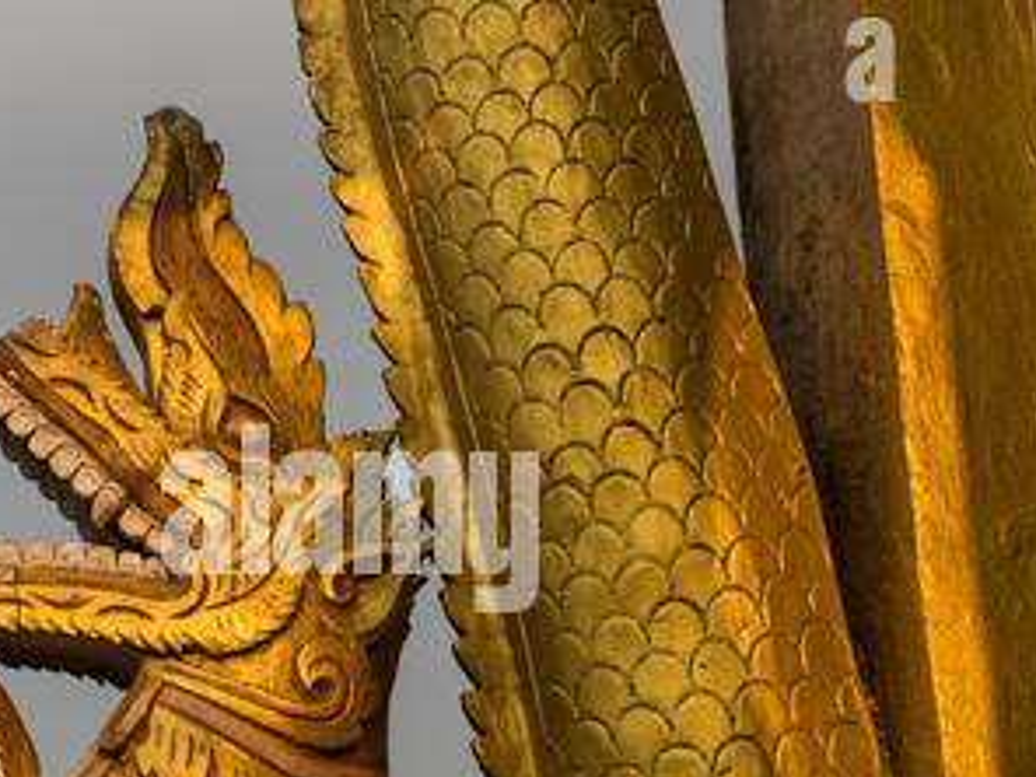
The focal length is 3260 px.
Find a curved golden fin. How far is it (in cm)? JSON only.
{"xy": [208, 302], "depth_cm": 431.3}
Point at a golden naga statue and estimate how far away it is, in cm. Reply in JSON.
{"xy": [190, 652], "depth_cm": 409.8}
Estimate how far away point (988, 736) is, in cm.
413.0
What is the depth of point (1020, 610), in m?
4.20
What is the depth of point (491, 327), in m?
4.12
